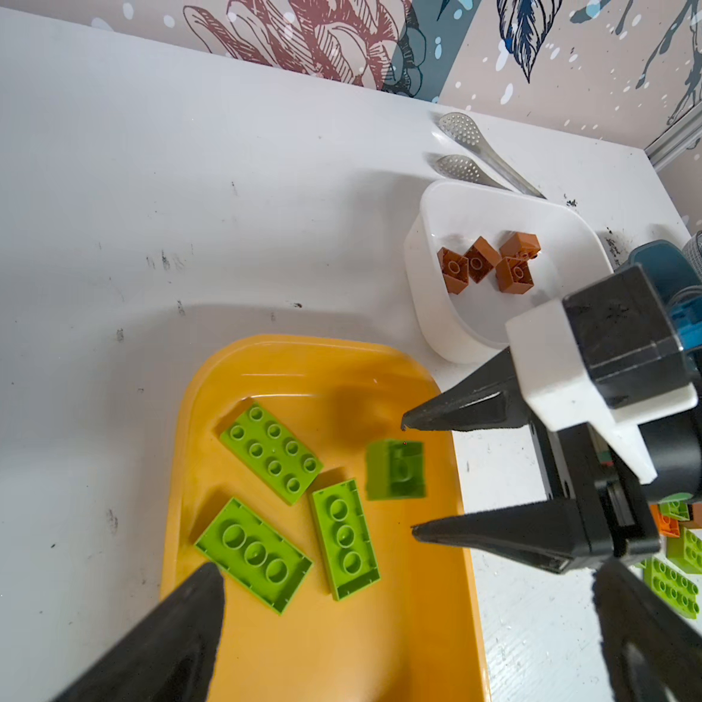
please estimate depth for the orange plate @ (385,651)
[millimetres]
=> The depth is 263 millimetres.
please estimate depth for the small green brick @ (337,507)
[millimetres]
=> The depth is 274 millimetres.
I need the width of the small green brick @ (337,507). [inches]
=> About 1.3 inches.
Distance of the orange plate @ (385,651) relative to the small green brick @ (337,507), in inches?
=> Close to 3.6 inches.
